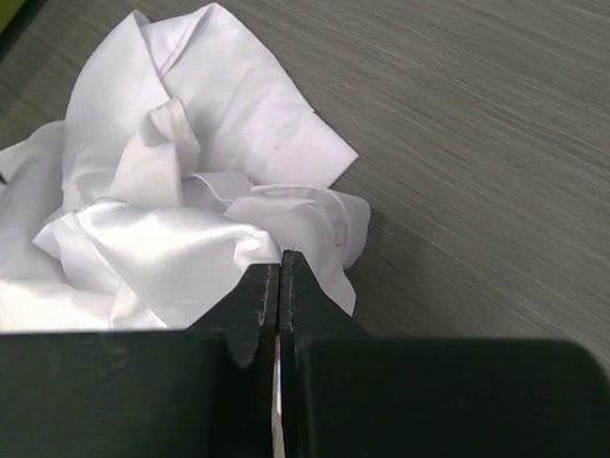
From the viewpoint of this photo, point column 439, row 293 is 369 millimeters away.
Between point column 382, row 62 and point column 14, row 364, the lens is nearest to point column 14, row 364.
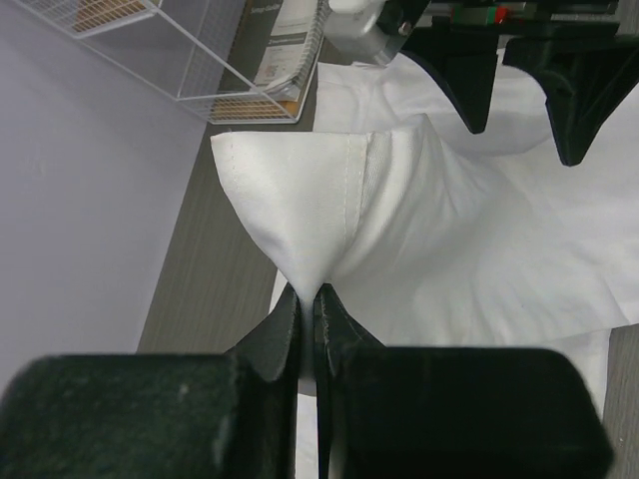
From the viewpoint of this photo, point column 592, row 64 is 205 millimeters away.
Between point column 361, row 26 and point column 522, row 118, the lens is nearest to point column 361, row 26.
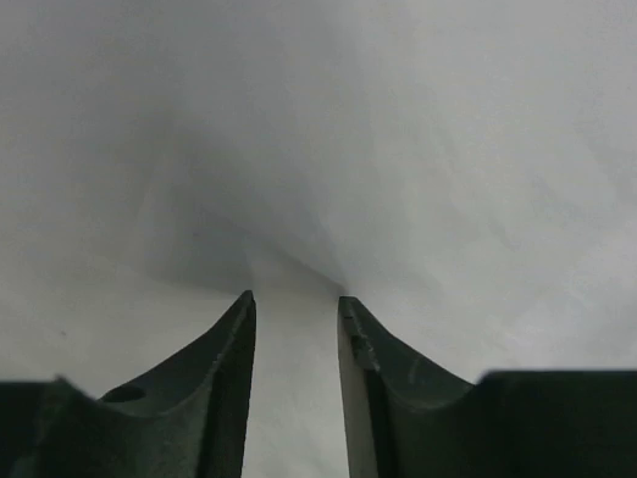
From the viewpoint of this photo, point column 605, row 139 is 132 millimeters away.
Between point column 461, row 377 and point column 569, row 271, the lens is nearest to point column 569, row 271.
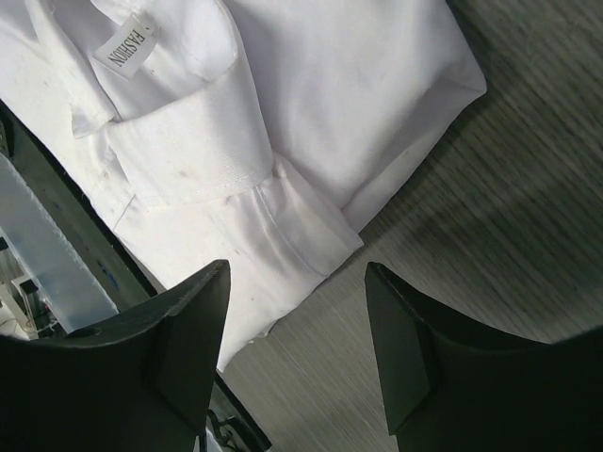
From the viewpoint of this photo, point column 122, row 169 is 198 millimeters away.
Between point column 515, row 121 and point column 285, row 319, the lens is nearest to point column 515, row 121.
